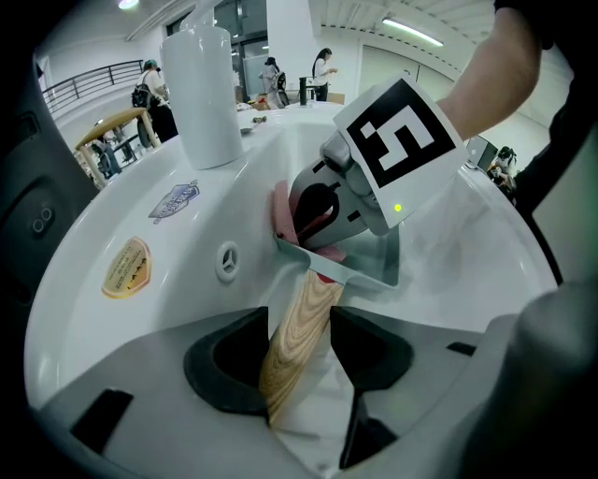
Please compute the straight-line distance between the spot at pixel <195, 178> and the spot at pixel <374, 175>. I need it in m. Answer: 0.13 m
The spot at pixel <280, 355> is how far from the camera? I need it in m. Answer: 0.07 m
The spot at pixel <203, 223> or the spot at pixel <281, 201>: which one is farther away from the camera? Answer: the spot at pixel <281, 201>
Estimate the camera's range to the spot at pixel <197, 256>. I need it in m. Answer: 0.06 m
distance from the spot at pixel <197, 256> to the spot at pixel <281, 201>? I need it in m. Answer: 0.12 m
